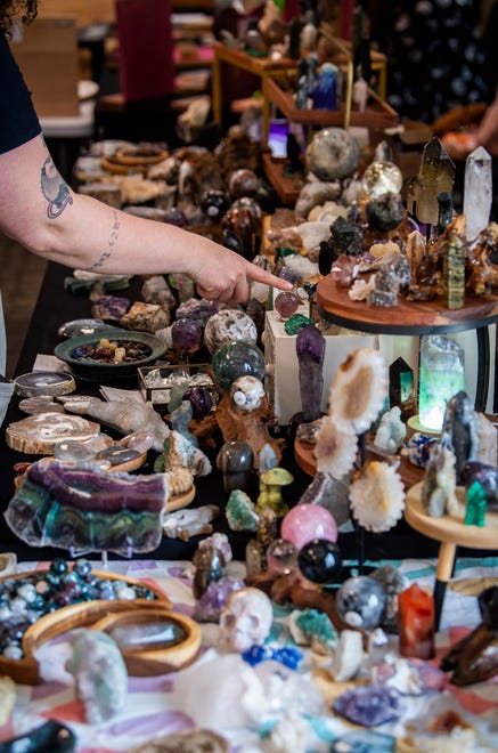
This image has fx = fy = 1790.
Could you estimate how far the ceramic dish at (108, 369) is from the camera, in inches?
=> 119.3 in
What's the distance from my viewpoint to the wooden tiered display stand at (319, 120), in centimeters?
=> 392.3 cm
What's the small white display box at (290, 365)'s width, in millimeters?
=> 178 mm
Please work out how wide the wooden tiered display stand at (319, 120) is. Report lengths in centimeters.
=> 28.7 cm
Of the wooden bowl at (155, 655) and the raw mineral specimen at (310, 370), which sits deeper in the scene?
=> the raw mineral specimen
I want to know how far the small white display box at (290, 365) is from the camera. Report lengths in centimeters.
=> 279.2 cm
